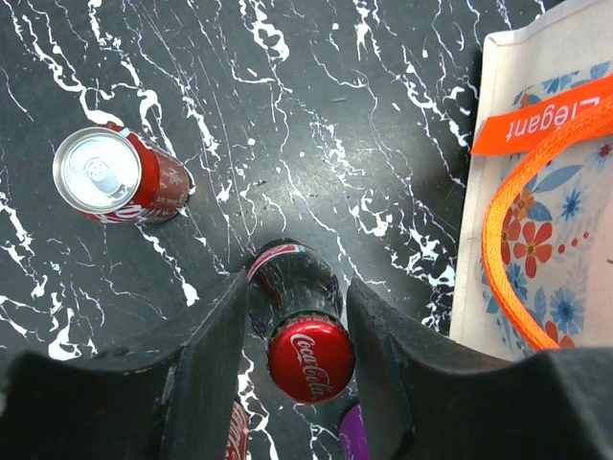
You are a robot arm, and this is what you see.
Query: Where along the depth axis is pixel (606, 279), counting from the camera? Report lengths in inches.
Result: roughly 8.3 inches
Query: Camera-to-beige bag located at (536, 192) range? Report lengths in inches.
Result: roughly 11.1 inches
Query: What is the distance between the camera and pixel (602, 231)? Report lengths in inches.
Result: roughly 8.5 inches
Query: Which one's further back, the red can located at (115, 177) or the red cap located at (310, 359)?
Result: the red can
Query: In the actual world, the red can located at (115, 177) is how far from the red cap located at (310, 359)? Report lengths in inches.
Result: roughly 7.2 inches
